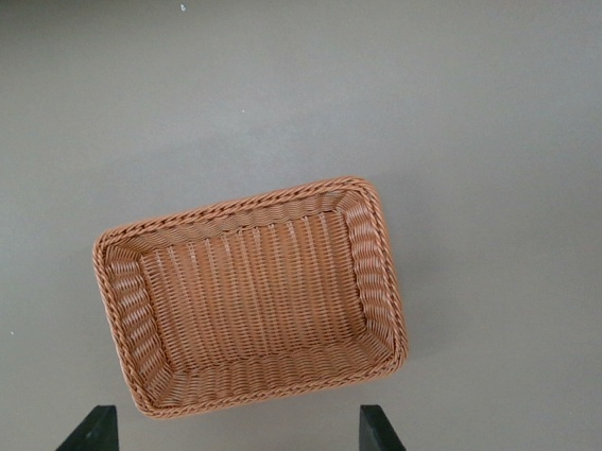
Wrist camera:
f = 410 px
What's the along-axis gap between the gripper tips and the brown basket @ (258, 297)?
14.8 in or so.
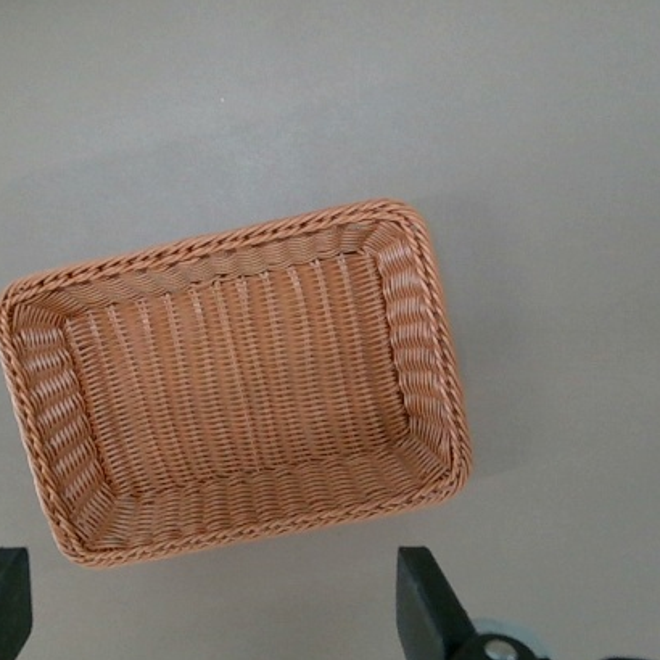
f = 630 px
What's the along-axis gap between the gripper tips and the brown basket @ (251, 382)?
14.8 in or so.
